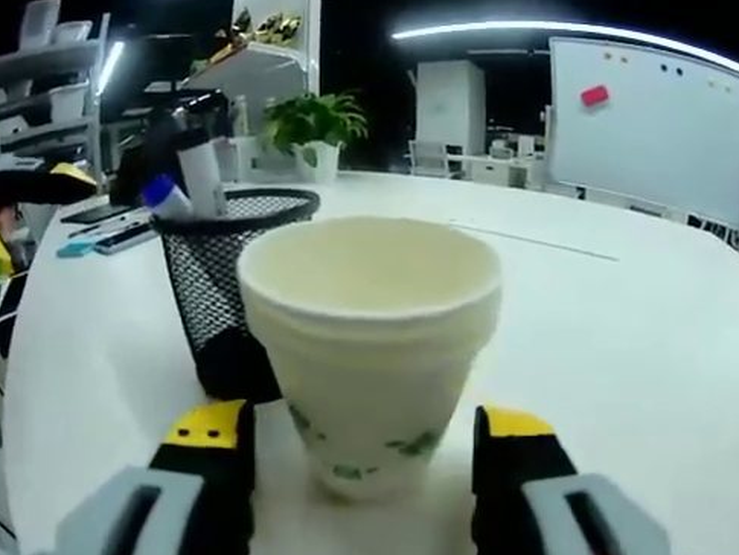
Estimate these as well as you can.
Along the viewing direction, how far away is pixel (367,12) (cm)?
=> 314.6
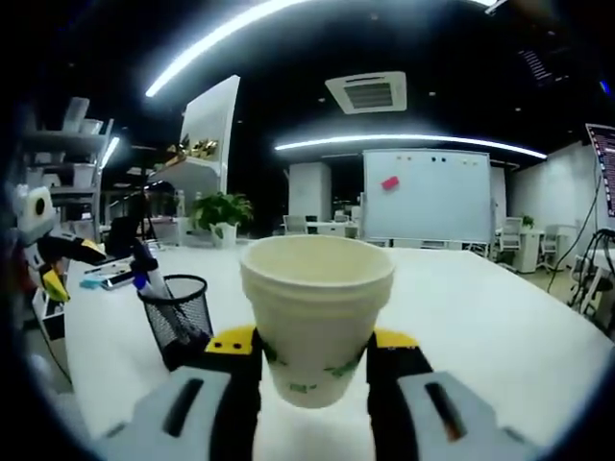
Along the viewing direction, how far away is pixel (436,109) (cm)?
=> 248.5
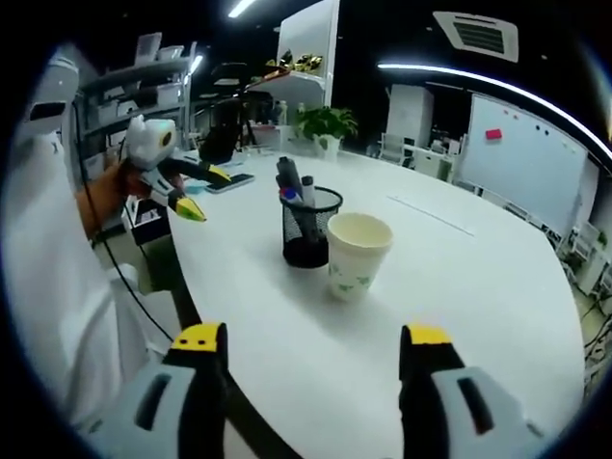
Along the viewing direction, how far away is pixel (372,390) (cm)?
=> 13.8
